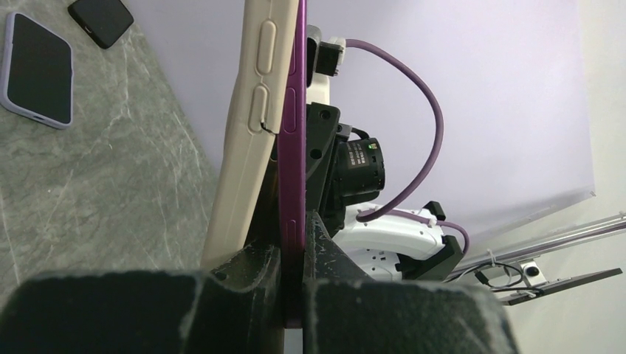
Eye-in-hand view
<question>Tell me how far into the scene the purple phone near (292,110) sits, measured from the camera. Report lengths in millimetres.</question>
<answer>89</answer>
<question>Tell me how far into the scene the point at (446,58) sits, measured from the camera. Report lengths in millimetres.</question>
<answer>700</answer>
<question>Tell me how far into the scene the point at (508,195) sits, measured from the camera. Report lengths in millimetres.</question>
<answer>815</answer>
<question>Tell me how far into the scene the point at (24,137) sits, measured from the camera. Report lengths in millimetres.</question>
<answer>370</answer>
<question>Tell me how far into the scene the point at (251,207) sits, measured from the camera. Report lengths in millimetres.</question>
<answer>94</answer>
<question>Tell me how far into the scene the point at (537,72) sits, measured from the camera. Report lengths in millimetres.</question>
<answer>711</answer>
